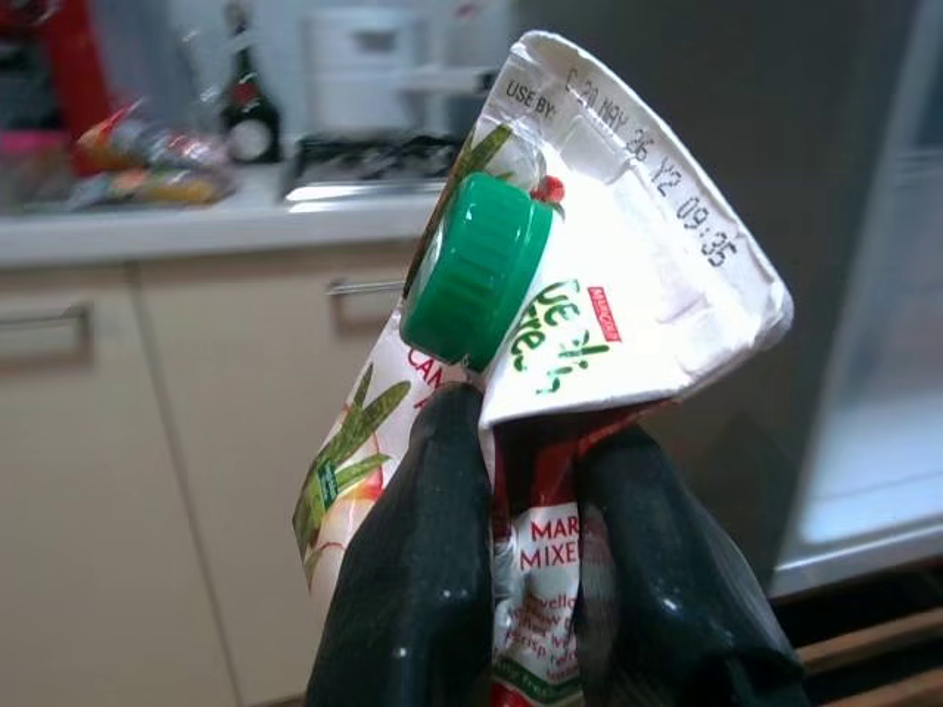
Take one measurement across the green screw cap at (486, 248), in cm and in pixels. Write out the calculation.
Physical size: about 2.7 cm
Opposite edges: (429, 354), (519, 189)
Size in pixels = sqrt((519 - 429)^2 + (354 - 189)^2) = 188 px
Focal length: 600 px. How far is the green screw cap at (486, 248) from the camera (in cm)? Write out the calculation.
Depth = focal length * physical size / size in pixels = 600 * 2.7 / 188 = 8.6 cm
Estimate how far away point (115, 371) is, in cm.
60.7
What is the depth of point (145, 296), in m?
0.582
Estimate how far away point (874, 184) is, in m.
0.228
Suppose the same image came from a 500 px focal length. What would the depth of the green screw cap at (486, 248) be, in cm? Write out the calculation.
Depth = focal length * physical size / size in pixels = 500 * 2.7 / 188 = 7.2 cm
